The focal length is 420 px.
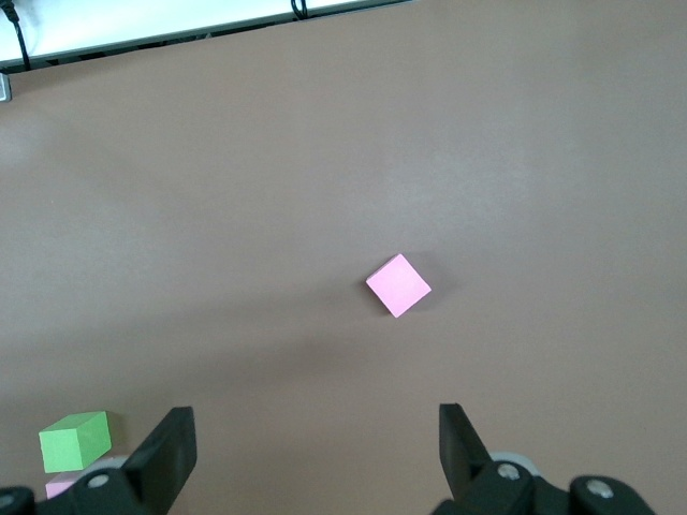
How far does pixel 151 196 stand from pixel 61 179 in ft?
0.481

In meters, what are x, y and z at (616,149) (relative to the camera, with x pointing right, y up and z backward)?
(0.374, 0.152, -0.569)

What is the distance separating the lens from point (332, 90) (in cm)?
59.5

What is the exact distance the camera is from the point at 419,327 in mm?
602

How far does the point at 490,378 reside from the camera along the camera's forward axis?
597 mm

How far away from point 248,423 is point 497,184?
0.509 metres

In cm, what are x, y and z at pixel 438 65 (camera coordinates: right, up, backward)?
(13.0, 27.3, -58.3)

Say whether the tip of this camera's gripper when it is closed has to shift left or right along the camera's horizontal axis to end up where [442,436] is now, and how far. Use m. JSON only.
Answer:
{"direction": "right", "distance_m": 0.045}

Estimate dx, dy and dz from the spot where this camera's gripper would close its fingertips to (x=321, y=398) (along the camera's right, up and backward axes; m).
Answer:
(-0.026, -0.148, -0.453)

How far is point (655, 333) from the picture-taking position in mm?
576

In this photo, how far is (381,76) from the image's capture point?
589 millimetres

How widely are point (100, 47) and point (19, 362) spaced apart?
1.656ft

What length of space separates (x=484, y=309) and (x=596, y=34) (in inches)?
16.05

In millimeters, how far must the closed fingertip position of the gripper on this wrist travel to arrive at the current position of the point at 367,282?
385

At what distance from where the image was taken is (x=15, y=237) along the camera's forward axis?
0.641m

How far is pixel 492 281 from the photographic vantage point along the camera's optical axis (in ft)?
1.939

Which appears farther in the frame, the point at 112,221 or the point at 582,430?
the point at 112,221

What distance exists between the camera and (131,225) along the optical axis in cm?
62.7

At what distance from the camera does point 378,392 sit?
24.02 inches

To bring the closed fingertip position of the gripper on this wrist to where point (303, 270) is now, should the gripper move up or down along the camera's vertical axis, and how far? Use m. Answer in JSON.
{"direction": "up", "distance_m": 0.043}

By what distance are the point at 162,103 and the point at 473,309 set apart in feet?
1.801

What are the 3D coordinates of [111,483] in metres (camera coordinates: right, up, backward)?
(-0.058, -0.055, -0.101)

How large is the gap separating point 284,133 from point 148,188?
8.75 inches

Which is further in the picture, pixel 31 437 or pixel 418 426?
pixel 31 437

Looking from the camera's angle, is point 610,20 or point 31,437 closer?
point 610,20
